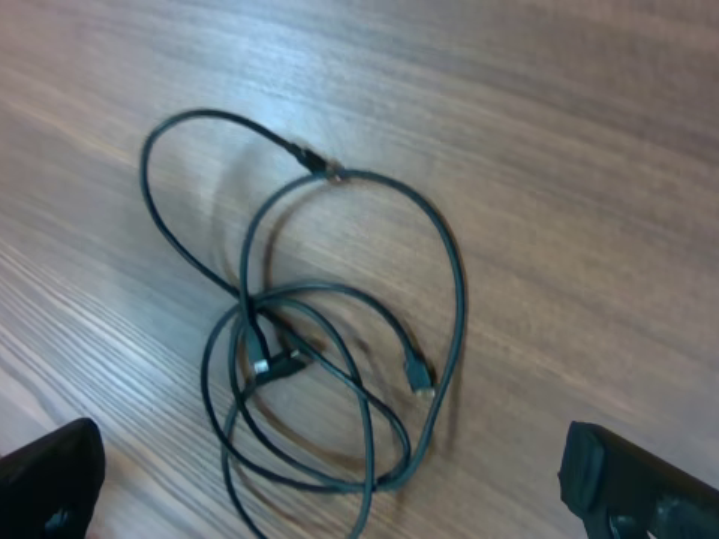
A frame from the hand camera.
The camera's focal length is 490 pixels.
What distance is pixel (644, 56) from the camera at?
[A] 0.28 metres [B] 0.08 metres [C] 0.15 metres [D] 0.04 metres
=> [A] 0.28 metres
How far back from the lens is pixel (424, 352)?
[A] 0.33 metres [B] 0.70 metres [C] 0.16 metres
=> [A] 0.33 metres
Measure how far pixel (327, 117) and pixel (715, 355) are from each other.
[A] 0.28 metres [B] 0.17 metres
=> [A] 0.28 metres
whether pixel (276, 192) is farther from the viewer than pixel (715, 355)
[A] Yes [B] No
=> [A] Yes
